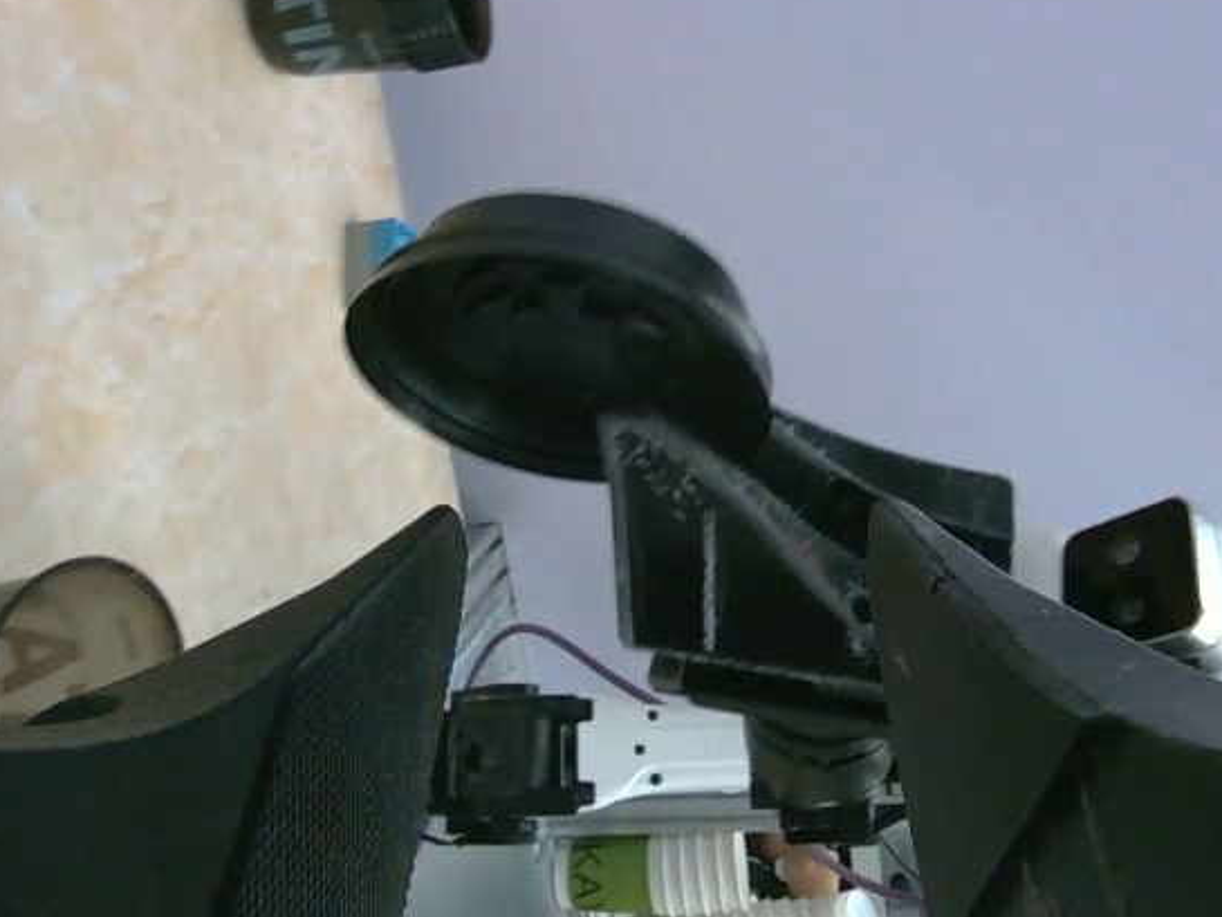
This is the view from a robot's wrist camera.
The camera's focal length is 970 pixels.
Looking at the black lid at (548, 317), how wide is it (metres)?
0.087 m, roughly.
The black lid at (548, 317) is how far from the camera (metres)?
The depth is 0.195 m.
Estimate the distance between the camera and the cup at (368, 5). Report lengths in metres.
Approximately 0.558 m.
